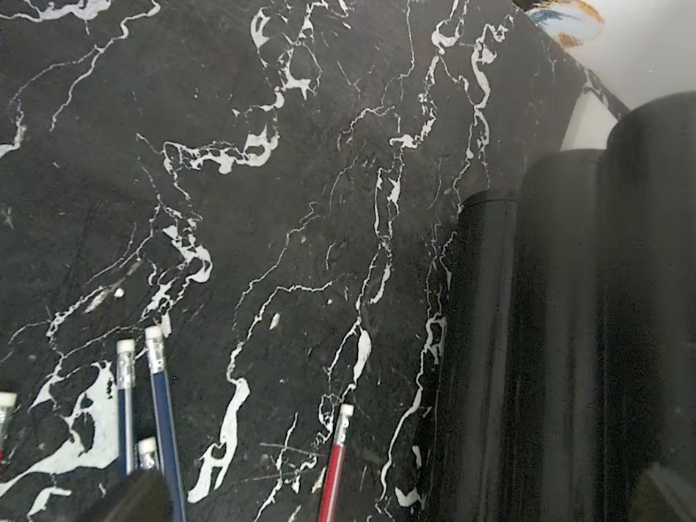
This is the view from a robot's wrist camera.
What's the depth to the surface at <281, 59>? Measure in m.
about 0.306 m
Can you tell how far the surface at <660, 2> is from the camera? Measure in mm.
about 410 mm
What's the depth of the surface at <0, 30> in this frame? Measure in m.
about 0.242 m
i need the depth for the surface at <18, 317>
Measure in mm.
about 224 mm
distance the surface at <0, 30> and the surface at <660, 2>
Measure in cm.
about 49.7 cm
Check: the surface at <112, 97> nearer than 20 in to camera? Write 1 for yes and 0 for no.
1
